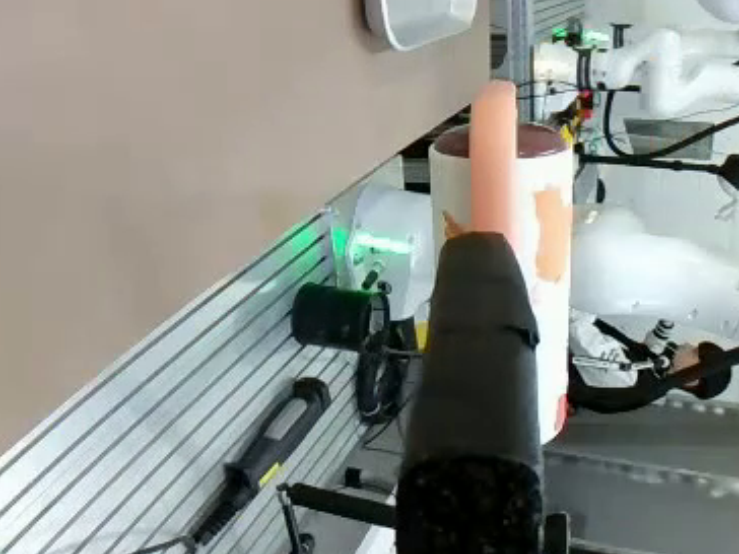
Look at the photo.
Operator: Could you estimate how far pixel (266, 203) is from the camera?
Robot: 0.576 m
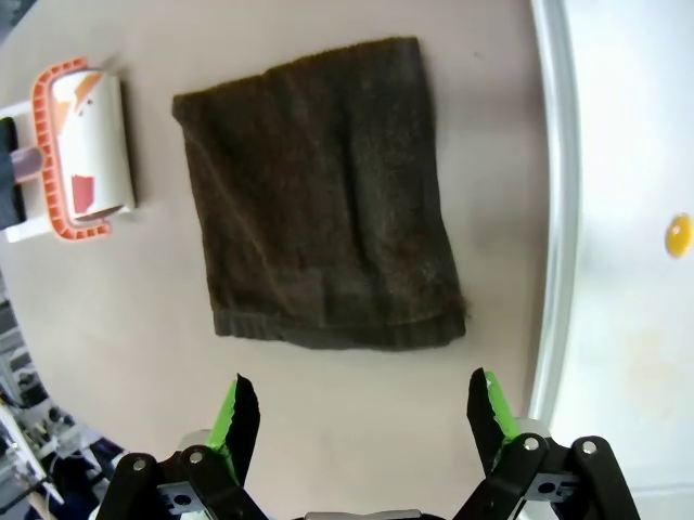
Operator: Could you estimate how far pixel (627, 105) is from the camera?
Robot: 0.137 m
